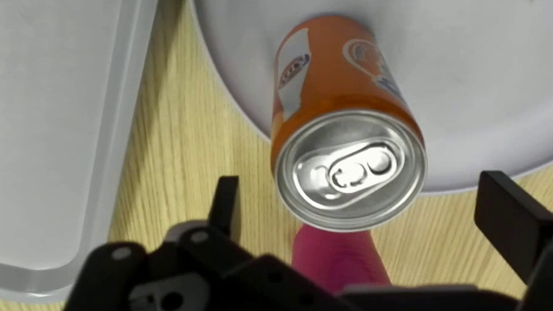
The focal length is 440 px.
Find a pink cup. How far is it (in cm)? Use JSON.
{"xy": [338, 258], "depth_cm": 27.0}
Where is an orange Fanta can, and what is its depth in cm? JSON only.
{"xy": [331, 73], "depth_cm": 17.0}
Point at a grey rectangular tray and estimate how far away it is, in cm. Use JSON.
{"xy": [0, 80], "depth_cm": 24.8}
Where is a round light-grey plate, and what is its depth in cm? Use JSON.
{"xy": [500, 62], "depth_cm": 24.4}
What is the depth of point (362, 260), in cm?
27.3
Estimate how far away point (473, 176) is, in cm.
28.0
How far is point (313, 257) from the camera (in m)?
0.278
